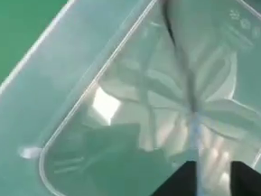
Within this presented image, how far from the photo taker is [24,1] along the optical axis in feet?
0.662

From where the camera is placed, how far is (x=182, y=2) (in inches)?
7.80

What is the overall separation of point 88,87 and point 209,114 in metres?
0.077

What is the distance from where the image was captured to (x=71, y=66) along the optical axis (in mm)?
191

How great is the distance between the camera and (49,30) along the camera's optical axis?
19.6 centimetres

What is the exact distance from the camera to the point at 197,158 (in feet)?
0.587

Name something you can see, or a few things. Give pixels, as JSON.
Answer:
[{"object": "clear bin", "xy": [29, 155]}]

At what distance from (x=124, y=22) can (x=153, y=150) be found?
0.087 meters

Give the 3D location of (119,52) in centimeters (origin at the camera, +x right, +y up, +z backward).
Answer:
(-0.6, 2.9, -19.8)

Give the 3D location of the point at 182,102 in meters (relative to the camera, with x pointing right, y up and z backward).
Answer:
(0.033, -0.003, -0.185)

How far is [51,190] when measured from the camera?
178 millimetres

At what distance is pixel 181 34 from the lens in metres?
0.193

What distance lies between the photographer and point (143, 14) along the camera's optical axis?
7.98 inches

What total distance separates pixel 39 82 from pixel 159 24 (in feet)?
0.272

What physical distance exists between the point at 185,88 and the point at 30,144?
9.8 cm
